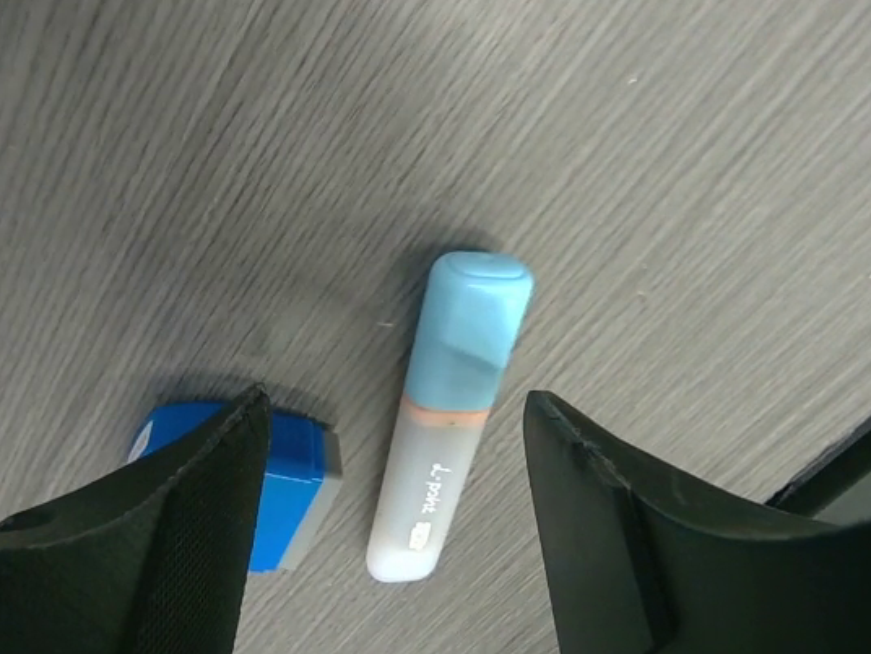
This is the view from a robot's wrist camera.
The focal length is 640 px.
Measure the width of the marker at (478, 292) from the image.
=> Maybe 2.3 cm.
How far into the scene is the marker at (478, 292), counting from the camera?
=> Its depth is about 14.0 cm.
